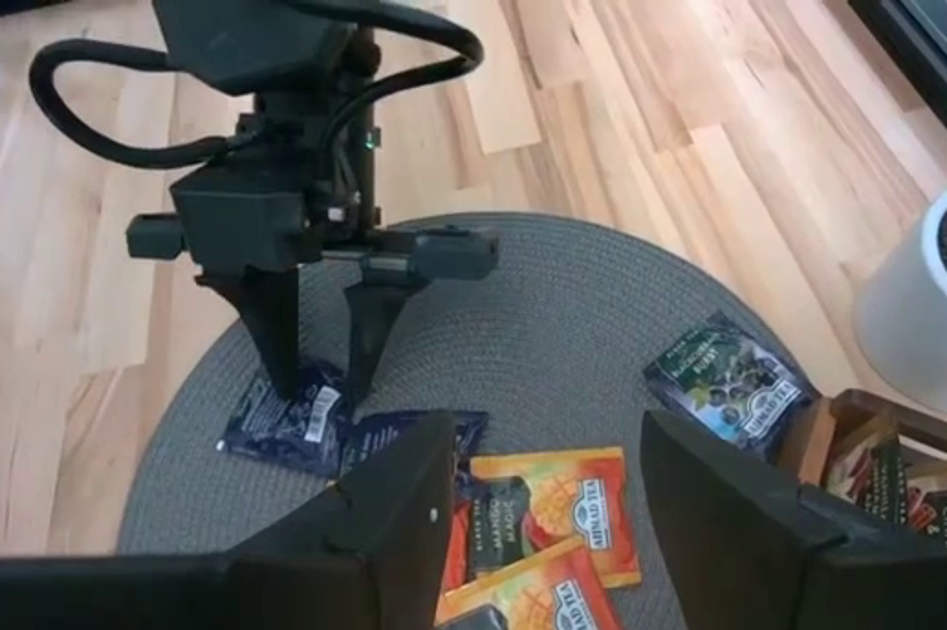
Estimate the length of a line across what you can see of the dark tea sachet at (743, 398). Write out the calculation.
Actual size ≈ 6.8 cm
Edge pixels: (674, 344), (783, 430)
Apparent size = √((783 - 674)² + (430 - 344)²) = 139 px
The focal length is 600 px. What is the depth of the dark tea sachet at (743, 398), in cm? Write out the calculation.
Depth = focal length · actual size / apparent size = 600 · 6.8 / 139 = 29.4 cm
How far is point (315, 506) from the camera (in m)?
0.07
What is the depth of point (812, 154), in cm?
37.9
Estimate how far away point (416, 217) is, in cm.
38.9
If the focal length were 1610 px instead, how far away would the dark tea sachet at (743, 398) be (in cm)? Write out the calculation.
Depth = focal length · actual size / apparent size = 1610 · 6.8 / 139 = 78.8 cm
